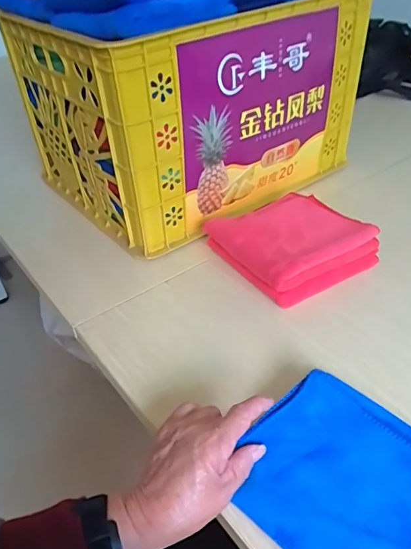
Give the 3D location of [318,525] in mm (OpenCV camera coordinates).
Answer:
(87, 194, 358)

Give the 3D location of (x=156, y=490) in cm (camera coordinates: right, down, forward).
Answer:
(-3.9, 17.0, 36.3)

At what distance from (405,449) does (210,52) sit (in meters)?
0.505

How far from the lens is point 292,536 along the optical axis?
352mm

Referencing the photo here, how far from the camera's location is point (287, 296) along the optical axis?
58.0cm

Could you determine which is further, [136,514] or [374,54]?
[374,54]

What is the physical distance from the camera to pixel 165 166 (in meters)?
0.636

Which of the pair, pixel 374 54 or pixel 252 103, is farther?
pixel 374 54

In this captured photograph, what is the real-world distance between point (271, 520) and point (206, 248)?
0.417 metres

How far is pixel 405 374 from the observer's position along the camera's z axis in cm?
49.8

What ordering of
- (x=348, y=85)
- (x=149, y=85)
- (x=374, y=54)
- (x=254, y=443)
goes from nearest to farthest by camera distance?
(x=254, y=443) → (x=149, y=85) → (x=348, y=85) → (x=374, y=54)

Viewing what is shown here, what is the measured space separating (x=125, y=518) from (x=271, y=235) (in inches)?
15.20

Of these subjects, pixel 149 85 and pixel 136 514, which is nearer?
pixel 136 514

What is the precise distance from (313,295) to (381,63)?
3.627 feet

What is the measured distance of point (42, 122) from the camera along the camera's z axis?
821 mm

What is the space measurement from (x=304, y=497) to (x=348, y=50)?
69.9 cm

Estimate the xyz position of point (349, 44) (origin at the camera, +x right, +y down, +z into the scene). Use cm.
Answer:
(23.6, -37.7, 77.7)

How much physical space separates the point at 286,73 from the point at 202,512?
60.9 cm

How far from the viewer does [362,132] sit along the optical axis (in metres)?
1.045

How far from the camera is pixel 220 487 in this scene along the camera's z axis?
36.6 centimetres

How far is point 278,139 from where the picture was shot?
2.466 ft

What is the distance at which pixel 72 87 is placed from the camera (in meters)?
0.685

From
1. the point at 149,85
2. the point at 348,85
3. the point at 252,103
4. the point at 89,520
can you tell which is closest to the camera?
the point at 89,520
